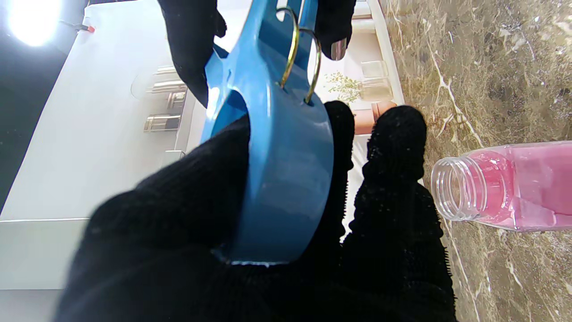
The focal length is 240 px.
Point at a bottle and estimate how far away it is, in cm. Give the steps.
Position in the image: (501, 187)
Opposite edges: (500, 146), (503, 228)
Apparent size = √((503 - 500)² + (228 - 146)²) = 82 px
Real size ≈ 5.5 cm
Distance from the camera = focal length · real size / apparent size = 240 · 5.5 / 82 = 16.1 cm
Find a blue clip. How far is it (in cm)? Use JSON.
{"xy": [262, 239], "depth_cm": 7.8}
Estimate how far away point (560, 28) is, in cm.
21.1
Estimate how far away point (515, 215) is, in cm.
15.4
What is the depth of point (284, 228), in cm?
7.9
